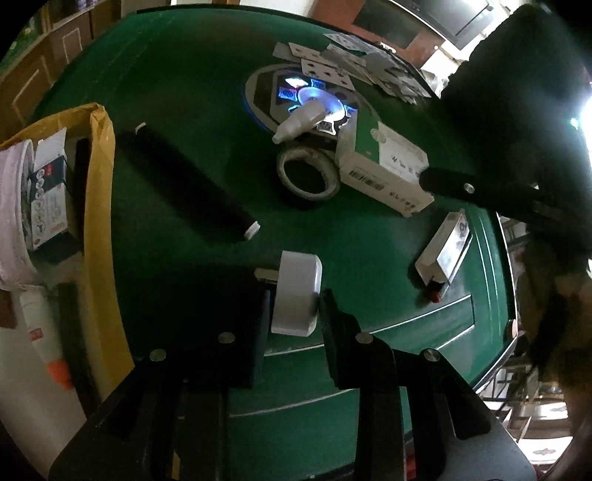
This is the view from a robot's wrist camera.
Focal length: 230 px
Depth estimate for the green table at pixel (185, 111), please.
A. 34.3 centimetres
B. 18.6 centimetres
B.
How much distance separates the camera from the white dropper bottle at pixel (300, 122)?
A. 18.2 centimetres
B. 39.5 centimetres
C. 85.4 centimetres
A.
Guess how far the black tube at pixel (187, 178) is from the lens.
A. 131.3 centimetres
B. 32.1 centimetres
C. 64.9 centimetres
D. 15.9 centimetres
D.
